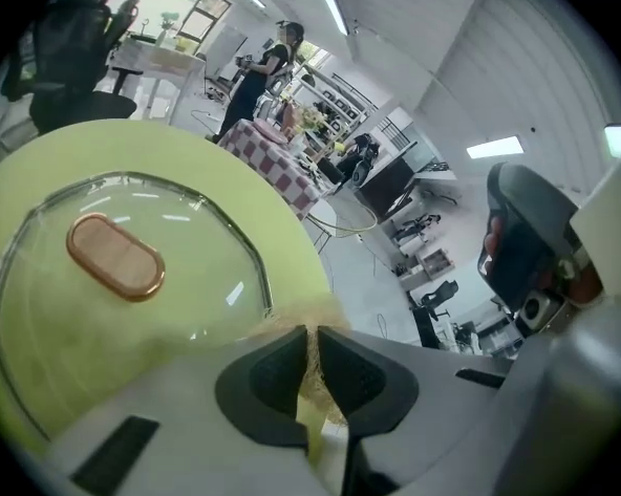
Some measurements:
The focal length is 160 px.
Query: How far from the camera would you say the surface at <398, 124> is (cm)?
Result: about 345.9 cm
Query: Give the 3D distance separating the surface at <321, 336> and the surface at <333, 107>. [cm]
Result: about 427.4 cm
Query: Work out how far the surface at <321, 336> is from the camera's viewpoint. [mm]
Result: about 96 mm
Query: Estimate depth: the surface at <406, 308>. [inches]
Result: about 122.1 in
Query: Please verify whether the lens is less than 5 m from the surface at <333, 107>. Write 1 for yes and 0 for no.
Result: 1
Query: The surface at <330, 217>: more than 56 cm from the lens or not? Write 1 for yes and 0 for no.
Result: 1
